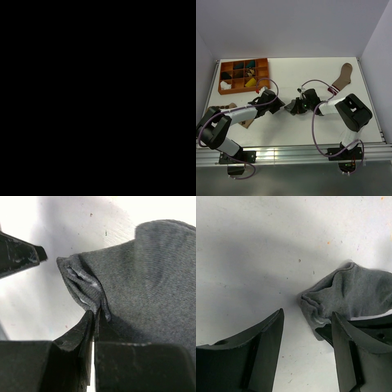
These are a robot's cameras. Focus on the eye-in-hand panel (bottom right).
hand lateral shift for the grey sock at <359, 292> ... Right 0.08 metres
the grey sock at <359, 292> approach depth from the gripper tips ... 0.09 metres
